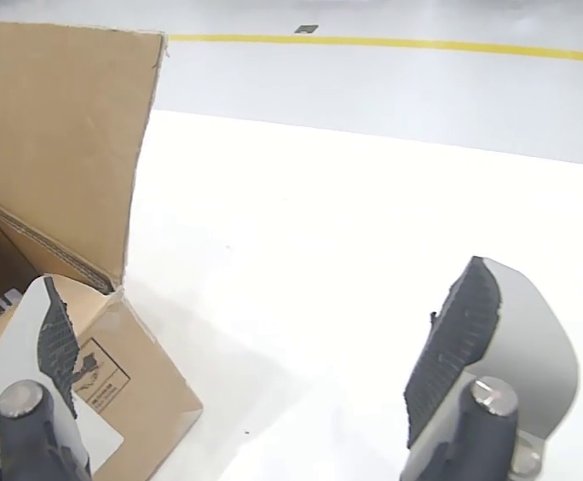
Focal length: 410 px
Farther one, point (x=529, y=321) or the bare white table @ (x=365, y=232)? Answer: bare white table @ (x=365, y=232)
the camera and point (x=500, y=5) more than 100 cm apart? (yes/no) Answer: yes
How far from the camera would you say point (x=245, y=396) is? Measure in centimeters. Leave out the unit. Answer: 32
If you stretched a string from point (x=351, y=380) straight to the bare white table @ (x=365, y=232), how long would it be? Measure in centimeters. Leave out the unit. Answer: 16
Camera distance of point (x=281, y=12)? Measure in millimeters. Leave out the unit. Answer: 2567
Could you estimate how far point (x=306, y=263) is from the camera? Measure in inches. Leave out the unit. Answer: 16
